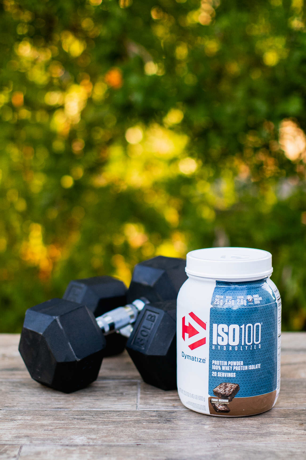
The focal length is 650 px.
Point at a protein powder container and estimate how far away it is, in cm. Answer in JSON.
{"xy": [229, 333], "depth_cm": 83.1}
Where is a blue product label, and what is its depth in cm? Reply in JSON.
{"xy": [243, 340], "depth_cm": 83.3}
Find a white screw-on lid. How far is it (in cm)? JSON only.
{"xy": [230, 263], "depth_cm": 82.8}
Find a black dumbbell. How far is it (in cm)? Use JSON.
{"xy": [82, 337], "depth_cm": 92.9}
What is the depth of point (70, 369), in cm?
91.6
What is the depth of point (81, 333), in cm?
93.2
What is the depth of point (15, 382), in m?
0.997
